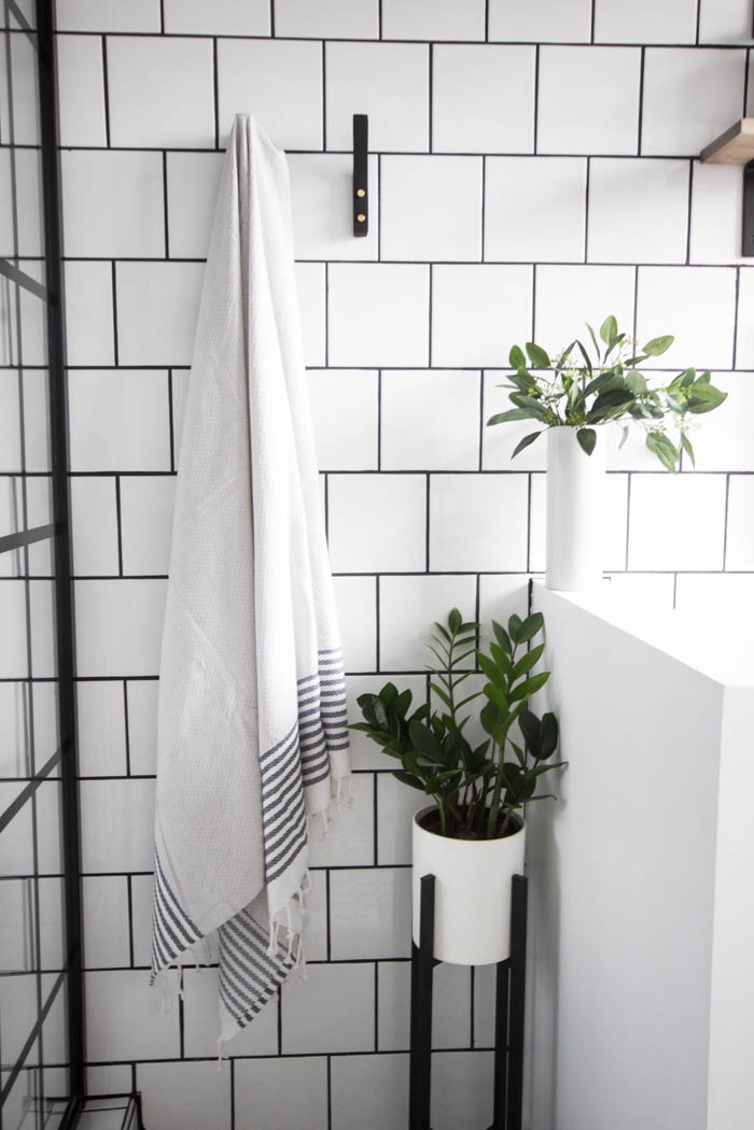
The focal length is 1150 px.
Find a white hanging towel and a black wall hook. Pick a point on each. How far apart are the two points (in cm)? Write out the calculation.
White hanging towel: pixel (248, 616), depth ≈ 153.6 cm
Black wall hook: pixel (361, 174), depth ≈ 160.6 cm
Difference in the image plane ≈ 63.1 cm
Depth difference = 160.6 − 153.6 = 7.0 cm
Total distance = √(difference in the image plane² + depth difference²) = √(63.1² + 7.0²) = 63.5 cm
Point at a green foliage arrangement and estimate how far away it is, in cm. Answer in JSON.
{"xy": [608, 392], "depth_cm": 151.3}
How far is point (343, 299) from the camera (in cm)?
164.8
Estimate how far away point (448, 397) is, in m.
1.67
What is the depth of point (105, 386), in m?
1.63
